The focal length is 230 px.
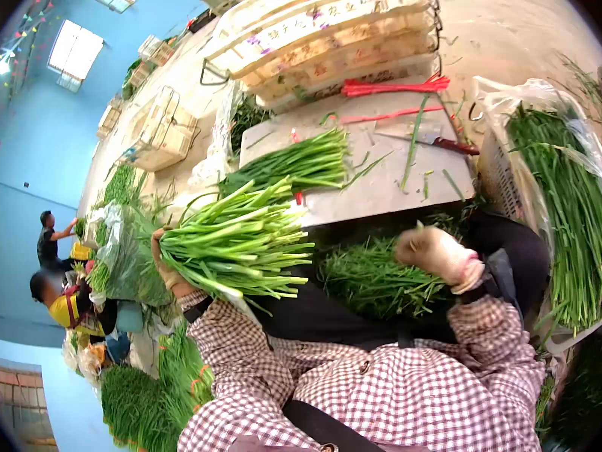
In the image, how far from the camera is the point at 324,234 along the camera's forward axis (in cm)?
73.4

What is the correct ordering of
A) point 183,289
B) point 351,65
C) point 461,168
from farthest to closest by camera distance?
point 351,65 → point 461,168 → point 183,289

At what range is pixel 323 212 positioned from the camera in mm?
574

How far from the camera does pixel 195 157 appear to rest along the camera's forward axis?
61.21 inches

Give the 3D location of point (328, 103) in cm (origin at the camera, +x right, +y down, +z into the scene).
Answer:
(9.3, -40.9, 68.9)

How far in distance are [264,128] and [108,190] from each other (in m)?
2.61

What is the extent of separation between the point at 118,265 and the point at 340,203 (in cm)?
116.4

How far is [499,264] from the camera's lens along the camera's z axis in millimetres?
216

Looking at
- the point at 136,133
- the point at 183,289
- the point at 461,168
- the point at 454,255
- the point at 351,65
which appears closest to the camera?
the point at 454,255

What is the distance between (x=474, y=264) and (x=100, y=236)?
3.08 metres

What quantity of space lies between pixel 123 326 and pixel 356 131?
233.7 centimetres

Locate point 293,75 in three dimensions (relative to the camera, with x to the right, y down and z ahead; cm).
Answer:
(-2.4, -47.4, 61.6)

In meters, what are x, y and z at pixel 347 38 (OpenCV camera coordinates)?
(0.130, -0.526, 0.482)

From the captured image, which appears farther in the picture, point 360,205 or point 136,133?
point 136,133

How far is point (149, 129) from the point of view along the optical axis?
1.19 metres

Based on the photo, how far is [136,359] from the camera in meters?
1.43

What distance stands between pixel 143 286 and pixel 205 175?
0.77m

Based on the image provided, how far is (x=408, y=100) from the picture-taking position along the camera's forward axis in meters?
0.55

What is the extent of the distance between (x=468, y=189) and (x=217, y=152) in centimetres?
90.3

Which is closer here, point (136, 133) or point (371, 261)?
point (371, 261)

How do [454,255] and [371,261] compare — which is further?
[371,261]

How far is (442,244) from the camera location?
29.3cm

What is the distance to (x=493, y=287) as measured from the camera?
0.728ft
